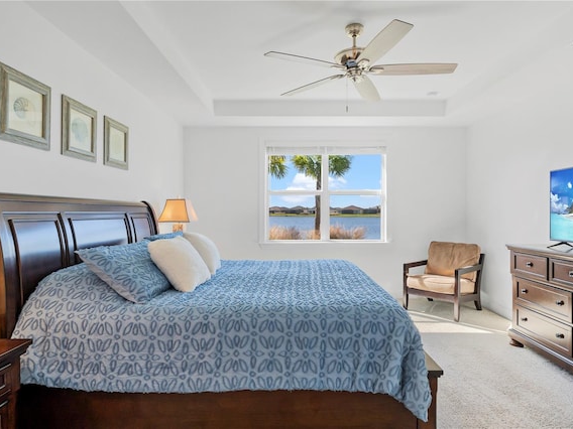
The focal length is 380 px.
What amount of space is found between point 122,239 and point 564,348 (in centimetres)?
335

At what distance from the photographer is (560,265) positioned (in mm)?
2737

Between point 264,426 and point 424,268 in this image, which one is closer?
point 264,426

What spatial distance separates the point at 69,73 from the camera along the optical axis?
2.61m

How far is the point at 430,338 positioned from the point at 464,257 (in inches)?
57.4

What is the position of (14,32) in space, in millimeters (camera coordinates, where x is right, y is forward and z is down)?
(-1488, 2113, -997)

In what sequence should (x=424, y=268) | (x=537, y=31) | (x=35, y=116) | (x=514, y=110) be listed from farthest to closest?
1. (x=424, y=268)
2. (x=514, y=110)
3. (x=537, y=31)
4. (x=35, y=116)

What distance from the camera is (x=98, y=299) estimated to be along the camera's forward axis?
6.21 ft

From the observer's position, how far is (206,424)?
1.80 meters

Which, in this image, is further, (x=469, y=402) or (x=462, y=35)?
(x=462, y=35)

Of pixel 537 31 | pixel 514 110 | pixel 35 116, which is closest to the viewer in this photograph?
pixel 35 116

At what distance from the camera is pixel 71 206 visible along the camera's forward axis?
241cm

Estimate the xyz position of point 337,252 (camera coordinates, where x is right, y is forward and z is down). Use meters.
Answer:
(0.70, 5.17, 0.52)

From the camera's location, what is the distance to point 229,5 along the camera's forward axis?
250 cm

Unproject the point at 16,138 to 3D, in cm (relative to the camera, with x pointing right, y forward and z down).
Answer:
(-147, 210, -42)

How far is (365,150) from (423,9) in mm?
2708

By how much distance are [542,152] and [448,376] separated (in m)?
2.35

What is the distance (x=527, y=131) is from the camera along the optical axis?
381cm

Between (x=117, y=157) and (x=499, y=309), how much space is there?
4.31m

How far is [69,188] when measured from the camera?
2.63 metres

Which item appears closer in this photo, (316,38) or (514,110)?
(316,38)

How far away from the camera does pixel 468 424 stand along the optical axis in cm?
210

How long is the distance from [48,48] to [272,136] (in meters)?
3.04
